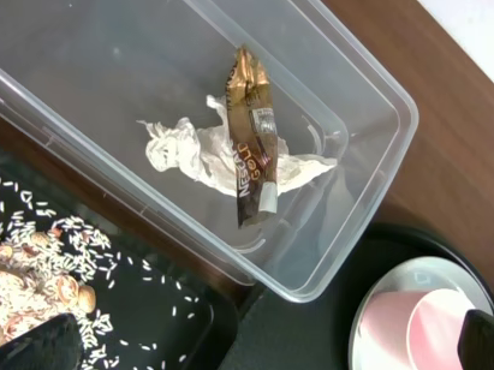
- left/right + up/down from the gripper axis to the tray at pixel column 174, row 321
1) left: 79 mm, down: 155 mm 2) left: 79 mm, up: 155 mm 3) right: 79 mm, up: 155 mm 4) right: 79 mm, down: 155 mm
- 1
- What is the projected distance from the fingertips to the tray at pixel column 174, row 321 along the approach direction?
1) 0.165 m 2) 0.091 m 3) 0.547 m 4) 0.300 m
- 1
